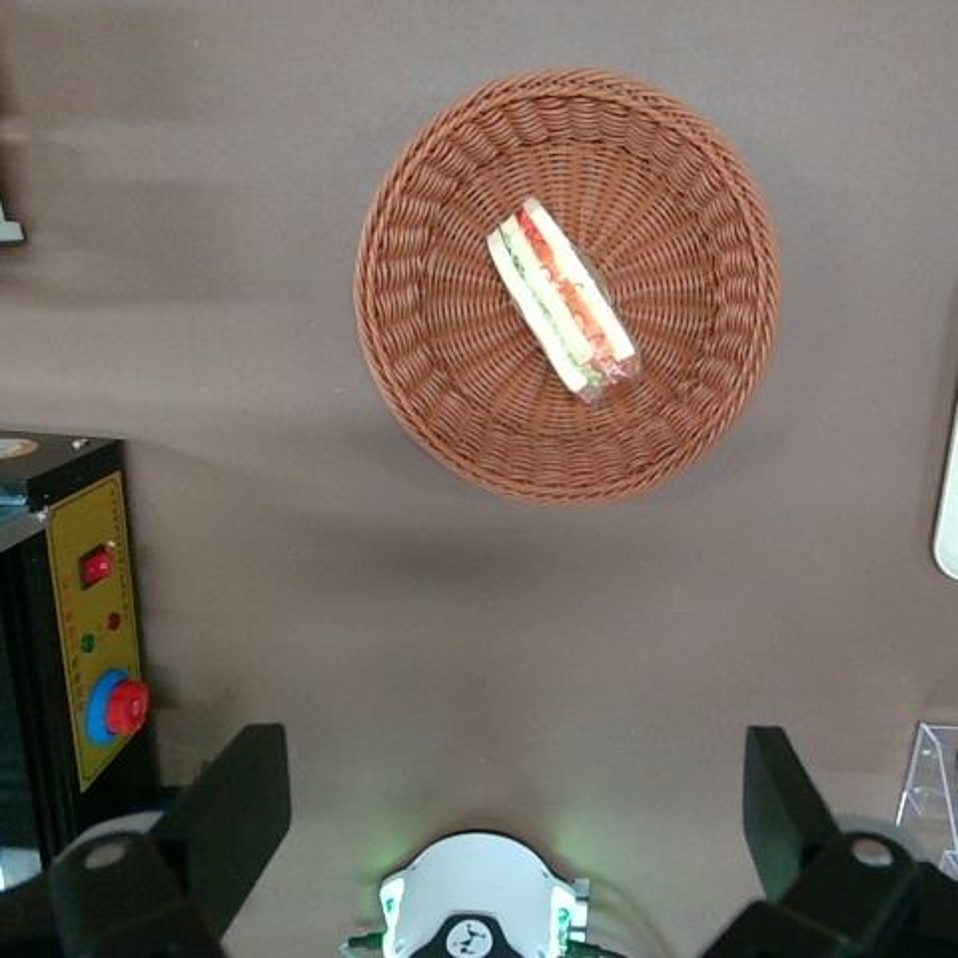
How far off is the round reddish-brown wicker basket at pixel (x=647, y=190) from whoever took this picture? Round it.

22 inches

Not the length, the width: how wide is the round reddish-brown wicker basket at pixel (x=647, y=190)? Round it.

11 inches

